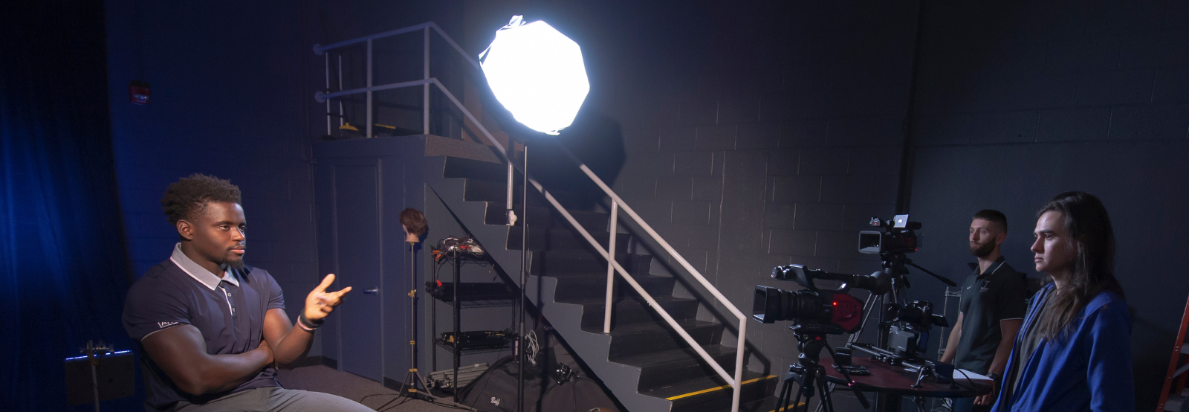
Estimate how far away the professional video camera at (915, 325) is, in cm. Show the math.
Opposite edges: (882, 323), (948, 323)
Actual size ≈ 28.0 cm
Apparent size = 948 − 882 = 66 px
Focal length ≈ 490 px
Depth = focal length × actual size / apparent size = 490 × 28.0 / 66 = 207.9 cm
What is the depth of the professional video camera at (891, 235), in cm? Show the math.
Opposite edges: (859, 232), (920, 227)
Actual size ≈ 27.6 cm
Apparent size = √((920 − 859)² + (232 − 227)²) = 61 px
Depth = focal length × actual size / apparent size = 490 × 27.6 / 61 = 221.7 cm
